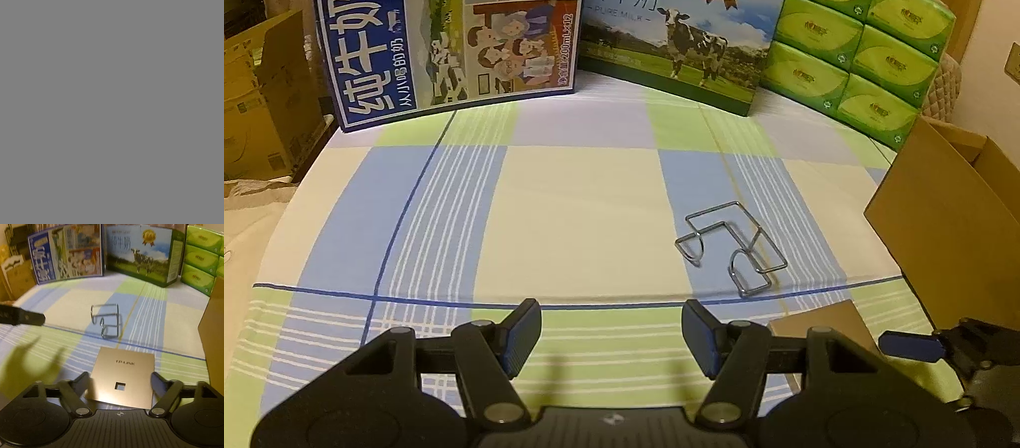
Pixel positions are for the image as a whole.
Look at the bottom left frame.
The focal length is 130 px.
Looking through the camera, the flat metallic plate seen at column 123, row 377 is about 0.135 meters away.
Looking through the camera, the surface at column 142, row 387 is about 0.126 meters away.
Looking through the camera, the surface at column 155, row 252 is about 0.310 meters away.
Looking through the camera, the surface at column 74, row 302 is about 0.319 meters away.
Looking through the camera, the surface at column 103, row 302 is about 0.309 meters away.
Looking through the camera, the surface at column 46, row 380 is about 0.169 meters away.
